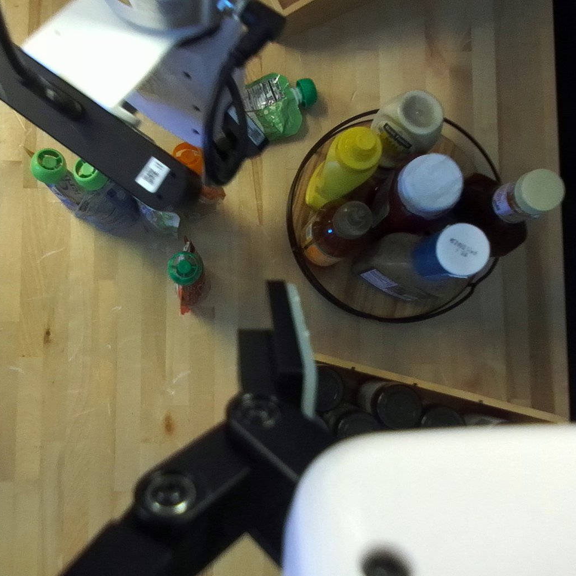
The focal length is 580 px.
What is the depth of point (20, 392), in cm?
67.0
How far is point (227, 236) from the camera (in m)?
0.686
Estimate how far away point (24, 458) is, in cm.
66.4
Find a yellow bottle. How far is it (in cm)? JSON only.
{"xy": [346, 169], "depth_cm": 53.6}
